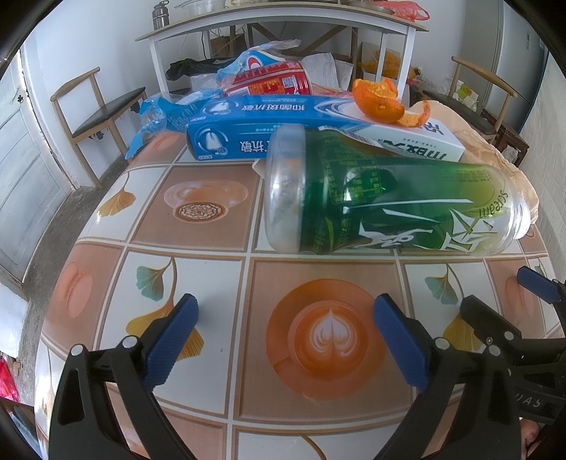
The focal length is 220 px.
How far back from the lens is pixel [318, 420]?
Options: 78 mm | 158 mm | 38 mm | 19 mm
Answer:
78 mm
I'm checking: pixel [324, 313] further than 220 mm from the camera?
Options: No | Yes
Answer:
No
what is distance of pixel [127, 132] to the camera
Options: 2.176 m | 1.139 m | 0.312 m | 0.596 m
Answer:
1.139 m
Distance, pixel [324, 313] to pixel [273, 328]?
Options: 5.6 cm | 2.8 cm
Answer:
2.8 cm
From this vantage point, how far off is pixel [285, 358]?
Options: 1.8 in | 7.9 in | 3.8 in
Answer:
3.8 in
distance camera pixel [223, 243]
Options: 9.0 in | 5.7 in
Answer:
5.7 in
